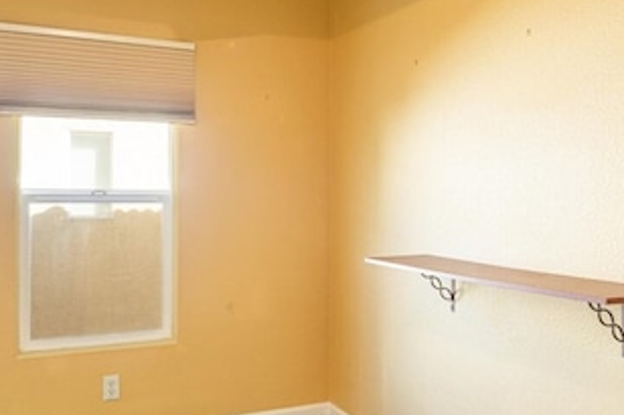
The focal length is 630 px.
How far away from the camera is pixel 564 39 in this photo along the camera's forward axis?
217 cm

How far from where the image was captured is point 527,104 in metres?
2.31

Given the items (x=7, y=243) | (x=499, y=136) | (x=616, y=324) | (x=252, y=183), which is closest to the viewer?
(x=616, y=324)

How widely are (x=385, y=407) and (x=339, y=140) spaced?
1.49 meters

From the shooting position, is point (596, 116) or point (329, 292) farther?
point (329, 292)

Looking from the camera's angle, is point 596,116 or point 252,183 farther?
point 252,183

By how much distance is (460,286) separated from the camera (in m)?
2.60

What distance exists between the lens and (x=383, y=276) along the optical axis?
3185mm

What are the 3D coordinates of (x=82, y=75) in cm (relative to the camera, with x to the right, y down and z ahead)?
(-110, -62, 314)

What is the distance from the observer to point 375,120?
3.29 m

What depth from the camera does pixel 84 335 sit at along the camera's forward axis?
316 cm

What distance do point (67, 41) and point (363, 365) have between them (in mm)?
2185

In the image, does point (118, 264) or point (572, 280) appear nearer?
point (572, 280)

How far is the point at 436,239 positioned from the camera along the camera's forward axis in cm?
278

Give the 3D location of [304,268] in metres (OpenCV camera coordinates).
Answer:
(-0.04, 0.36, 3.65)

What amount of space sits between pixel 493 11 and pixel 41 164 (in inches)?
84.7

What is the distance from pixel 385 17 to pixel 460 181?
103 centimetres

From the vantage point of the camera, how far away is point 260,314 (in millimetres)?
3528

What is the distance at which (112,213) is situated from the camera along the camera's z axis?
3256 millimetres

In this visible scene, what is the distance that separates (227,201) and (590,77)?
1.98 metres

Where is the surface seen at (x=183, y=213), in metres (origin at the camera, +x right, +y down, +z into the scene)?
(-0.68, 0.04, 3.37)

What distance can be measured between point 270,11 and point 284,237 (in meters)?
1.24

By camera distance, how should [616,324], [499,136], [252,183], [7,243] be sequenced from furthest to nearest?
[252,183] → [7,243] → [499,136] → [616,324]
